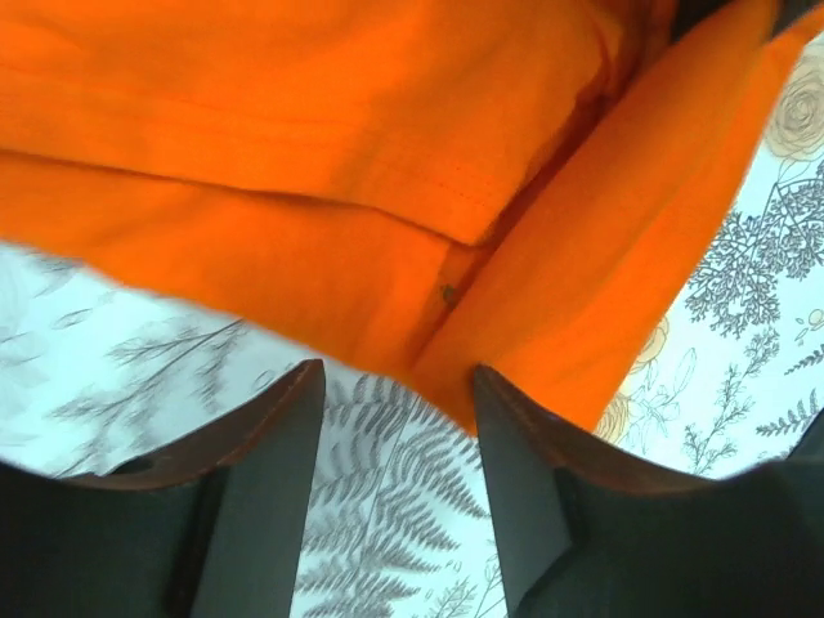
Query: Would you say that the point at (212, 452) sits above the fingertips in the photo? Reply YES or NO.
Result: NO.
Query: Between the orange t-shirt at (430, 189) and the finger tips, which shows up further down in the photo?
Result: The finger tips.
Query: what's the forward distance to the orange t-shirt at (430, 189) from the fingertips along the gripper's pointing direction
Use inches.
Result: Roughly 1.8 in.
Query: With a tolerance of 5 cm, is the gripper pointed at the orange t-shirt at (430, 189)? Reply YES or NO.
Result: YES
